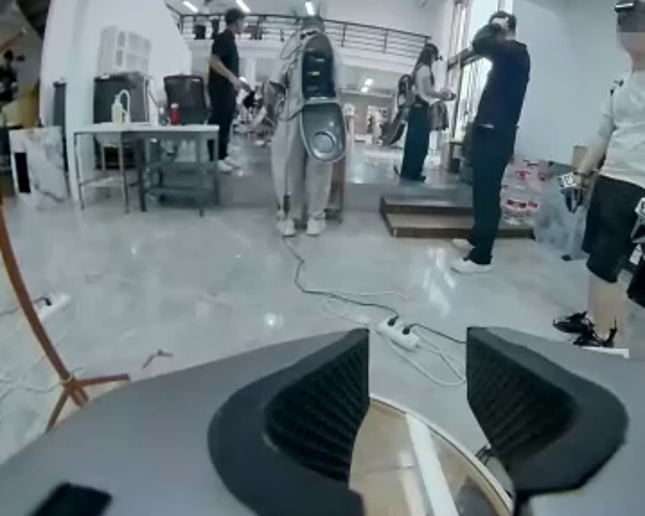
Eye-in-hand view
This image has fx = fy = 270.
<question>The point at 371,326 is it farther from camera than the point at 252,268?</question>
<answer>No.</answer>
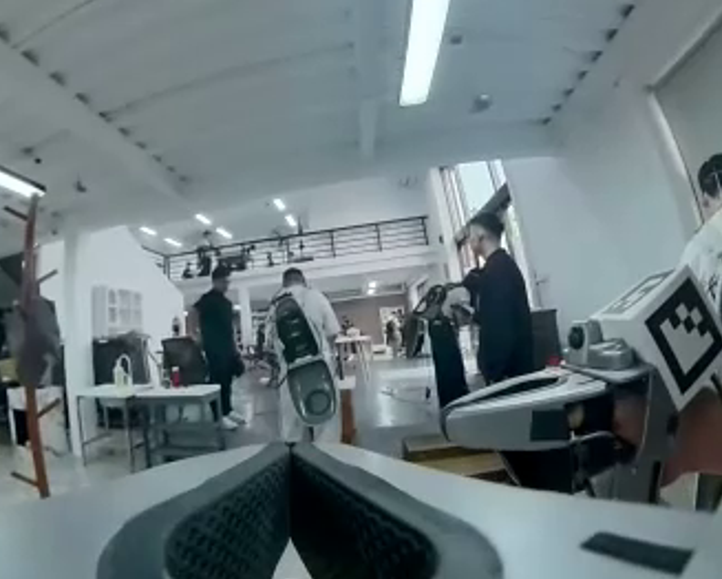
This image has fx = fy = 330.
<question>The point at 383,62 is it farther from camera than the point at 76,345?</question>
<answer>No.</answer>
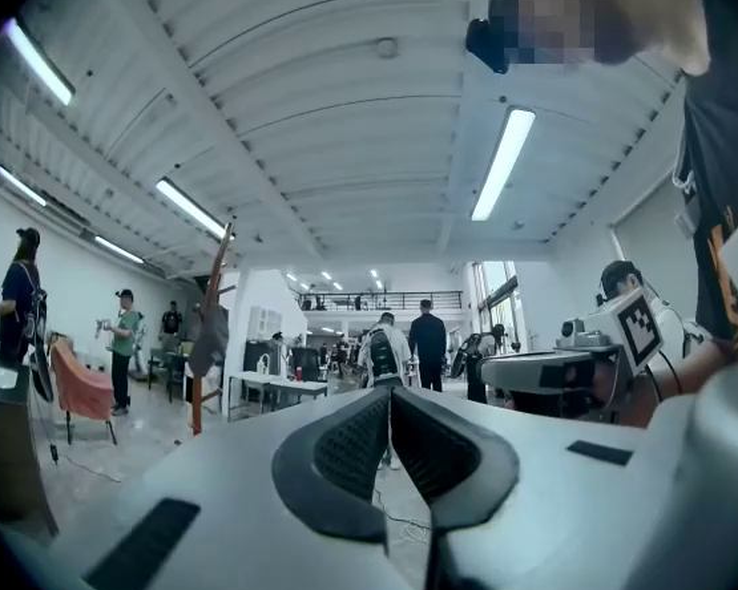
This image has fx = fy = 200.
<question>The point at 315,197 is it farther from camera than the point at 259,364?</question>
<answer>No.</answer>
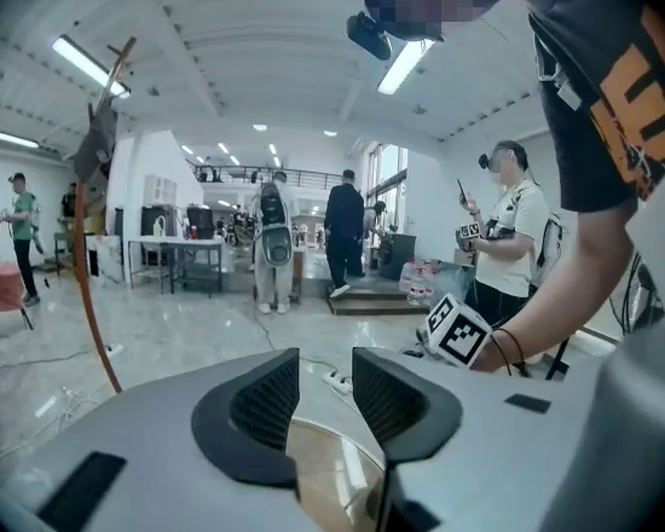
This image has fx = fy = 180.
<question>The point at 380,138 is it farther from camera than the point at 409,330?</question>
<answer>Yes.</answer>
